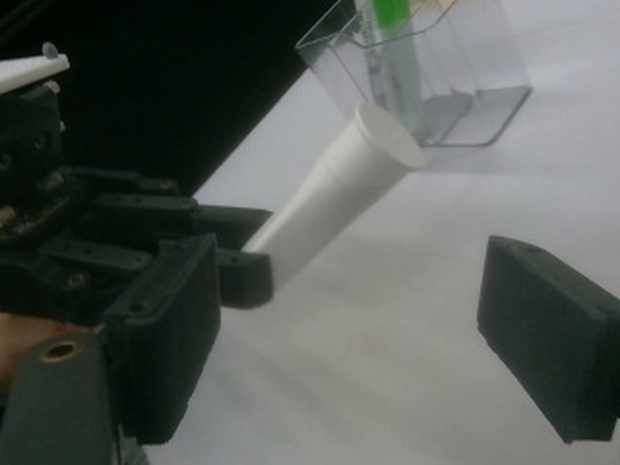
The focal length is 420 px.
is the point at (301,92) nearer to camera compared to the point at (444,413)
True or false?

false

is the point at (239,105) nearer to camera compared to the point at (595,417)
True or false?

false

is the point at (279,35) nearer to camera compared to the point at (361,194)
True or false?

false

From where this photo was taken, how far away is the point at (2,148)?

about 156 mm

Length of the straight line joining the point at (444,413) and the point at (301,92)?

about 478 mm

Length of the straight line joining the point at (2,148) and the point at (595,417)?

about 193 mm

